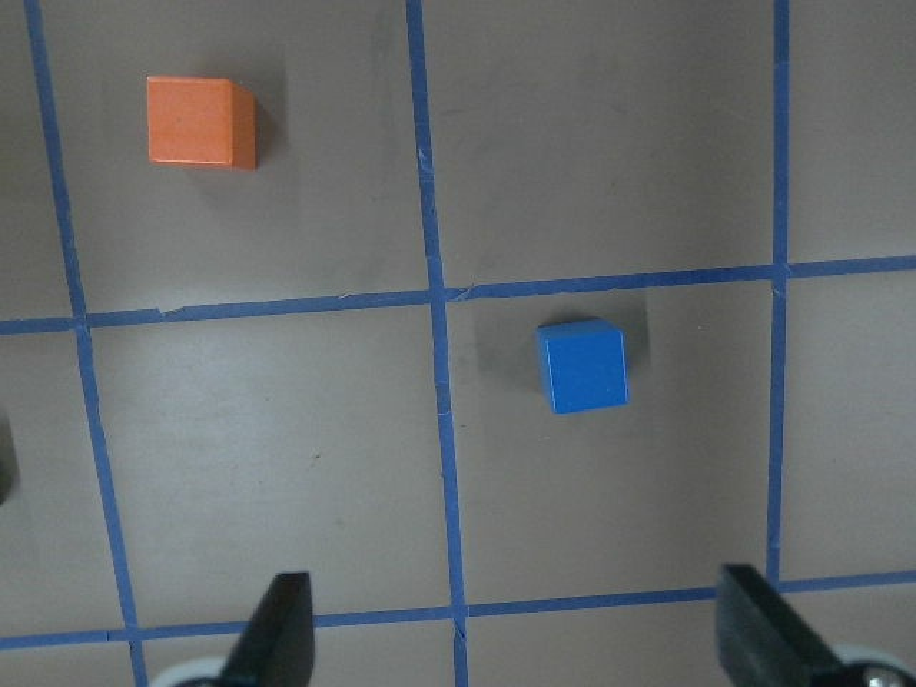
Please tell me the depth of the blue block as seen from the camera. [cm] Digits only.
41.3

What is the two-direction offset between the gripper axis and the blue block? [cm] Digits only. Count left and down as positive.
(-6.3, -1.8)

